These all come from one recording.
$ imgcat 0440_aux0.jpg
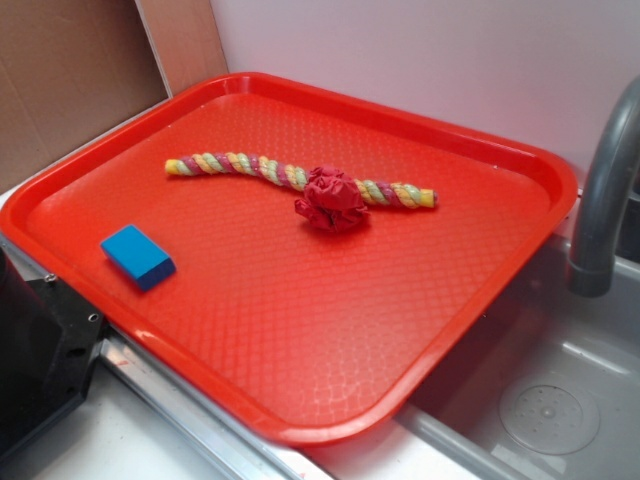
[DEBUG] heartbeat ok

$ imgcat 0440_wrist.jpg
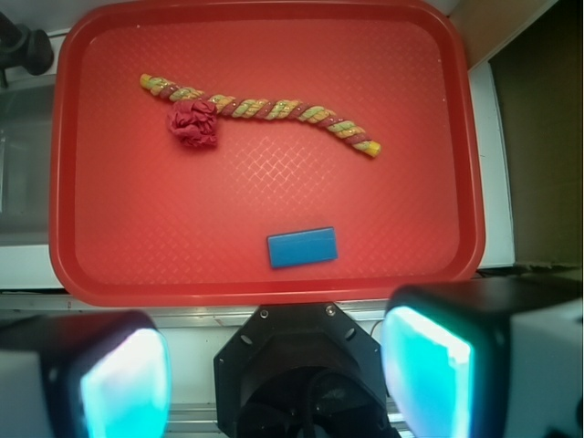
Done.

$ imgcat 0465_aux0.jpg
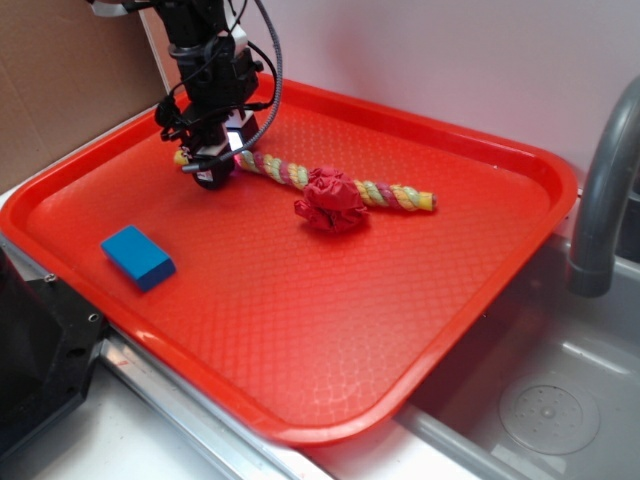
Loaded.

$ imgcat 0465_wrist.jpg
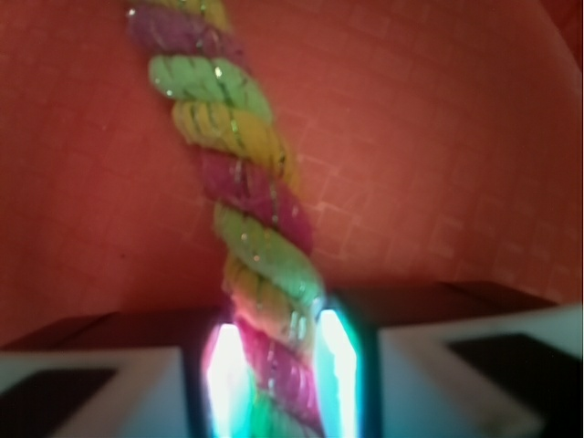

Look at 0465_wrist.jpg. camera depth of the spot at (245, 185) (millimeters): 63
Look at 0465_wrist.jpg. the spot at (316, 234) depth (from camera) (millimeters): 69
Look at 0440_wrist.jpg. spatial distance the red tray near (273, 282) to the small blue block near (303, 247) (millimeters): 44
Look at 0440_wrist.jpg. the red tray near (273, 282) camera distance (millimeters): 284
